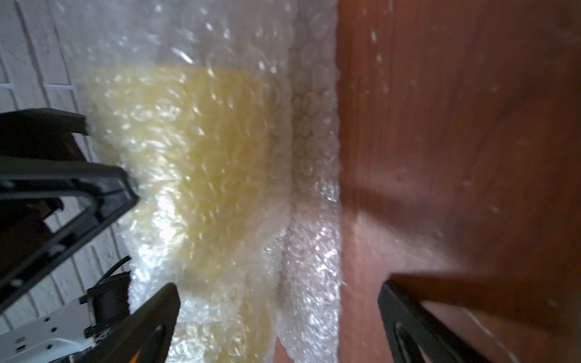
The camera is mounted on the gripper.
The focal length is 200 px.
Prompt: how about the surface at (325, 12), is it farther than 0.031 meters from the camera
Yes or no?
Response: Yes

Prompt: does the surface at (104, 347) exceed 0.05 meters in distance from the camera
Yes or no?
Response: Yes

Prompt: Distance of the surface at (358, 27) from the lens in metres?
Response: That's 0.073 meters.

